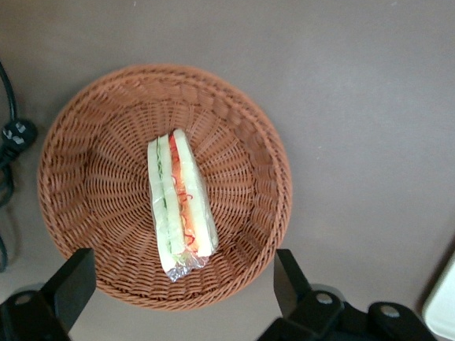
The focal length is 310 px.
Would the gripper, opening to 10 centimeters, be too small for the basket at (74, 199)? Reply YES or NO.
=> YES
Which horizontal direction does the sandwich at (180, 204) take toward the basket at (74, 199) in this image, right or left?
=> left
